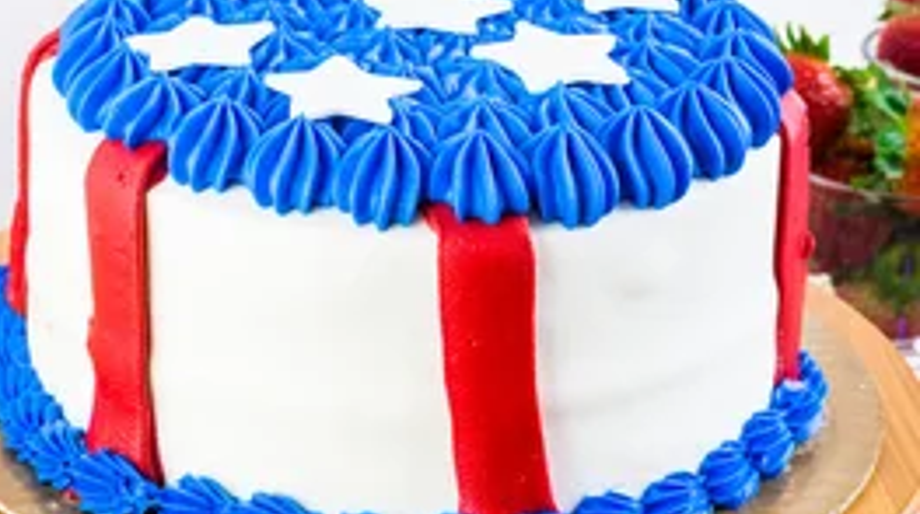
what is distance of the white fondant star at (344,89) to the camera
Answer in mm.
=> ~953 mm.
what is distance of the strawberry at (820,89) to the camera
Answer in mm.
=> ~1215 mm.
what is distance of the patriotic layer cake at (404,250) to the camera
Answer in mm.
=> ~928 mm.
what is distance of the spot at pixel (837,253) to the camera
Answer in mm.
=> ~1236 mm.
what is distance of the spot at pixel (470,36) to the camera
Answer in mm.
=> ~1003 mm.
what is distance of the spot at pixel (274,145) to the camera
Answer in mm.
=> ~934 mm.
